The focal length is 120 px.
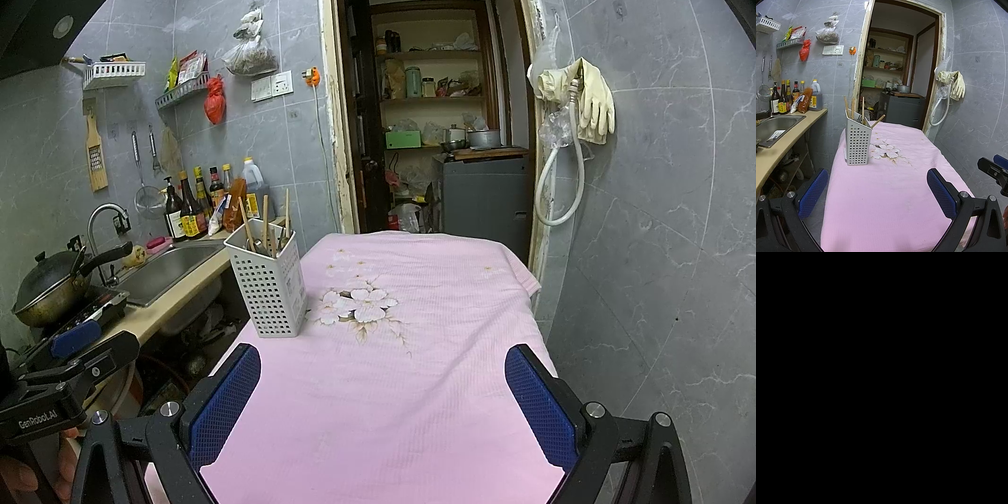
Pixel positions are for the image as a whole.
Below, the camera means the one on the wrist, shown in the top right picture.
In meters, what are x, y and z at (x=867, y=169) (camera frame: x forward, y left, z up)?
(0.376, 0.048, -0.143)

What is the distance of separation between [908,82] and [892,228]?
2.198 meters

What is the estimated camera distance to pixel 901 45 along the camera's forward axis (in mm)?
1914

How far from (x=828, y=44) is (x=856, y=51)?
24.5cm

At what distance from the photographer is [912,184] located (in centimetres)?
33.6

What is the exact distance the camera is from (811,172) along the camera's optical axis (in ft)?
3.402

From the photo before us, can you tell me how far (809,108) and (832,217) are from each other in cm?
86.2

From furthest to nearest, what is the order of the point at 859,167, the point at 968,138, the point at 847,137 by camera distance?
the point at 968,138 → the point at 859,167 → the point at 847,137

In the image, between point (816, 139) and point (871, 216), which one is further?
point (816, 139)

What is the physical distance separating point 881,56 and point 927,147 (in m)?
2.032

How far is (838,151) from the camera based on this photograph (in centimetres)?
43.9

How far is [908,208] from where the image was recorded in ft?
0.823

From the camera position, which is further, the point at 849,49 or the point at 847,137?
the point at 849,49

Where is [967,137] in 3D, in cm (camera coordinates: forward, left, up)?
(73.1, -64.3, -7.5)

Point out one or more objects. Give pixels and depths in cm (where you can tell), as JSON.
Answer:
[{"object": "pink tablecloth", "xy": [889, 194], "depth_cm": 29.2}, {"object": "steel sink", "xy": [773, 126]}, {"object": "counter", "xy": [773, 155]}, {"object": "white perforated utensil holder", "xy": [858, 144], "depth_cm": 35.6}]

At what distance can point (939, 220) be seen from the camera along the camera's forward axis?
0.689 ft

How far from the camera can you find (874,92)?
7.329ft

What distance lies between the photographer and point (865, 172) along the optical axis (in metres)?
0.360
